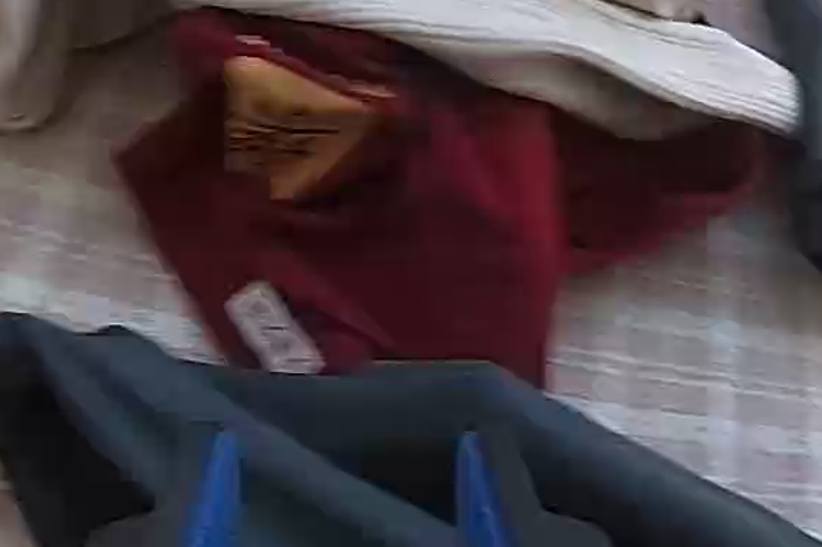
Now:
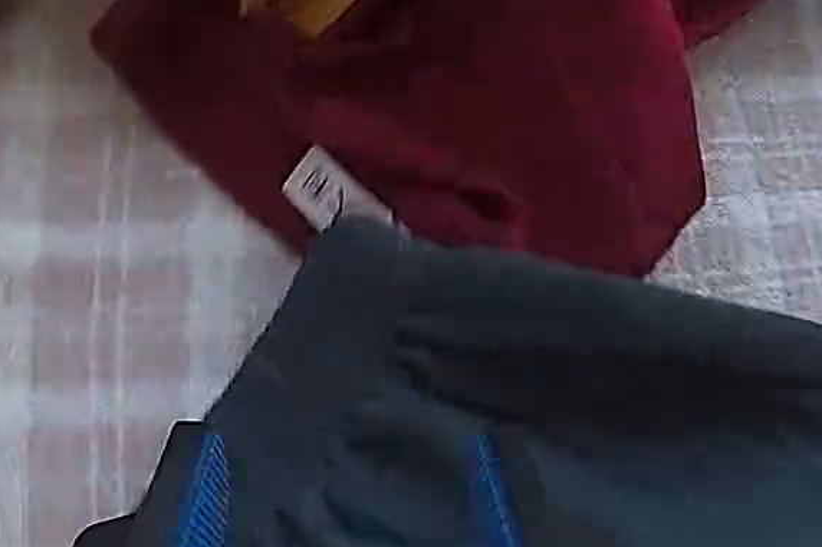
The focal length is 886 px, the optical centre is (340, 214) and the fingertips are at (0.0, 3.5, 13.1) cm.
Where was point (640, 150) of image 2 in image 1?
[506, 348]
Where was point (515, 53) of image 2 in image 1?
[421, 245]
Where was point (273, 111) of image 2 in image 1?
[236, 246]
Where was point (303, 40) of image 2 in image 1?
[269, 200]
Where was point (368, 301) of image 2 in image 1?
[260, 397]
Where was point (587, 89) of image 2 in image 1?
[474, 291]
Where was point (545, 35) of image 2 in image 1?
[450, 240]
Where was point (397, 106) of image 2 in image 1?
[329, 267]
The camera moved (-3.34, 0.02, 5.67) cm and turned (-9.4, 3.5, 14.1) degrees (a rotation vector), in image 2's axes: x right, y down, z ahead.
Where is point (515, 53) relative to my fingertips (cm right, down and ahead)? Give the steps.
Same point in image 1: (421, 245)
Lens distortion: small
Without the rotation = (421, 245) rotated by (9.4, -3.5, -14.1) degrees = (355, 86)
Disparity in x = 355 − 515 = -160 px
Pixels from centre = 355 − 340 = 15 px
Depth = (focal length × move right − pixels from centre × move ahead) ÷ disparity = (886 × (-3.34) − 15 × 5.67) ÷ (-160) = (-2959.24 − 85.05) ÷ (-160) = -3044.29 ÷ (-160) = 19.0 cm
Right of the camera ≈ 3.9 cm
Down from the camera ≈ -3.5 cm
From the fingertips = (right, down, depth) − fingertips = (3.9, -3.5, 19.0) − (0.0, 3.5, 13.1) = (3.9, -7.0, 5.9) cm
Is that point where the fingertips would close? no
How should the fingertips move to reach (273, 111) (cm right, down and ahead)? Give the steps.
Same point in image 1: (236, 246)
Lens distortion: small
Without the rotation = (236, 246) rotated by (9.4, -3.5, -14.1) degrees = (174, 133)
Disparity in x = 174 − 273 = -99 px
Pixels from centre = 174 − 340 = -166 px
Depth = (focal length × move right − pixels from centre × move ahead) ÷ disparity = (886 × (-3.34) − (-166) × 5.67) ÷ (-99) = (-2959.24 − (-941.22)) ÷ (-99) = -2018.02 ÷ (-99) = 20.4 cm
Right of the camera = (x − centre x) × depth ÷ focal length = (273 − 340) × 20.4 ÷ 886 = -1.5 cm
Down from the camera = (y − centre y) × depth ÷ focal length = (111 − 214) × 20.4 ÷ 886 = -2.4 cm
From the fingertips = (right, down, depth) − fingertips = (-1.5, -2.4, 20.4) − (0.0, 3.5, 13.1) = (-1.5, -5.9, 7.3) cm
Is that point where the fingertips would close? no
